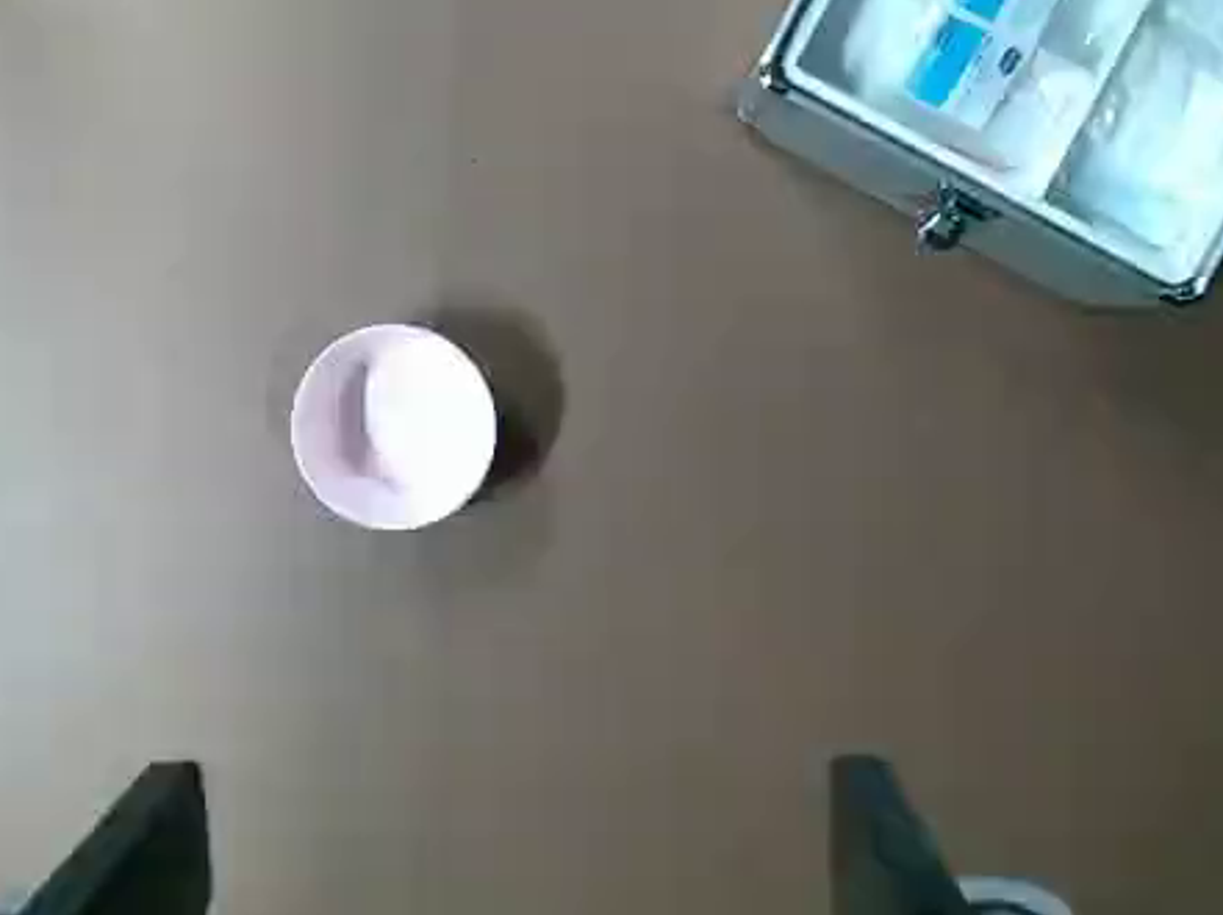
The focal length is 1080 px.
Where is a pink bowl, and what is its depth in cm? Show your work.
Position in the image: (397, 428)
Edge pixels: (393, 325), (393, 530)
Size in the image = 530 − 325 = 205 px
Physical size ≈ 12.1 cm
Distance = focal length × physical size / size in the image = 1080 × 12.1 / 205 = 63.7 cm
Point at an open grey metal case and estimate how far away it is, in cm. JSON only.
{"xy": [1091, 56], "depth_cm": 54.3}
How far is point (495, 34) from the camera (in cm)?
64.9
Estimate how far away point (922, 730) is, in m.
0.67
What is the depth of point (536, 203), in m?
0.66
